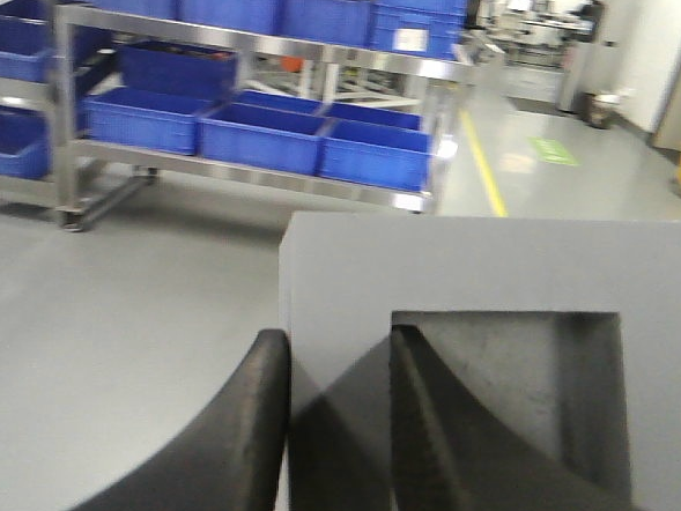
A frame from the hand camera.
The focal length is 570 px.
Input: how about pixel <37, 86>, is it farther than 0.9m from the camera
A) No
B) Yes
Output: B
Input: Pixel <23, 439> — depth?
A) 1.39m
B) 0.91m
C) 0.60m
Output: A
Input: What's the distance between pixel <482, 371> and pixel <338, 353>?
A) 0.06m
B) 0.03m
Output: B
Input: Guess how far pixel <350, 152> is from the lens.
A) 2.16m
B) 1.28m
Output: A
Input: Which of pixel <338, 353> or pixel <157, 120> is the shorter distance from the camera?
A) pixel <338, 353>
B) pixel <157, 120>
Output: A
